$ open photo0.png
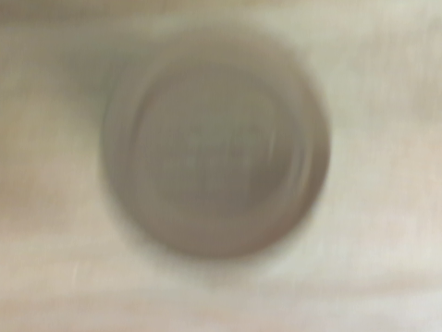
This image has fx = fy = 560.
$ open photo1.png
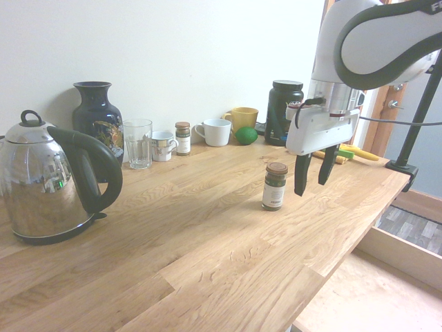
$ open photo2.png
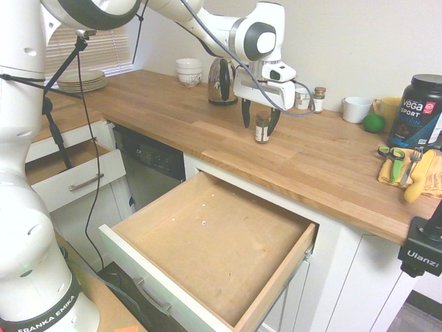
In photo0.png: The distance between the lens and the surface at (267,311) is 22 cm.
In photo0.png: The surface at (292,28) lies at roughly 22 cm from the camera.
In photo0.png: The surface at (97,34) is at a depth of 22 cm.
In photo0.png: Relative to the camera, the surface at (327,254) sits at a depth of 22 cm.
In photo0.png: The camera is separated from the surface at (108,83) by 22 cm.
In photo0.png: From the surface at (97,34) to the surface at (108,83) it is 2 cm.
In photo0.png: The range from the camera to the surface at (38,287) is 22 cm.
